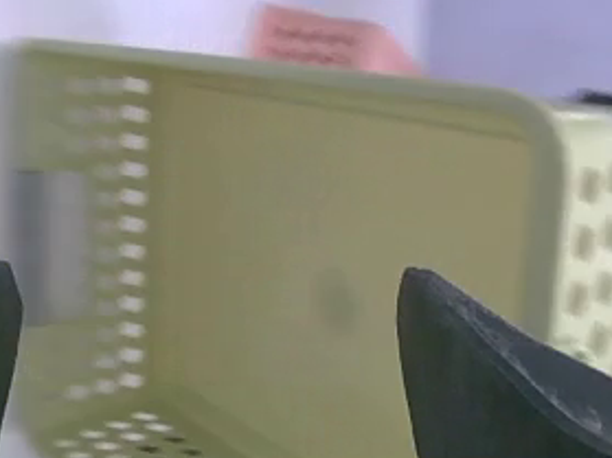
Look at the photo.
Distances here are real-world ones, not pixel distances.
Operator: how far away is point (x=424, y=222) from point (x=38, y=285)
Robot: about 0.187 metres
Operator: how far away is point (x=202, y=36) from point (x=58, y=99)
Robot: about 0.176 metres
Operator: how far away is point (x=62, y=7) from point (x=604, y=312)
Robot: about 0.310 metres
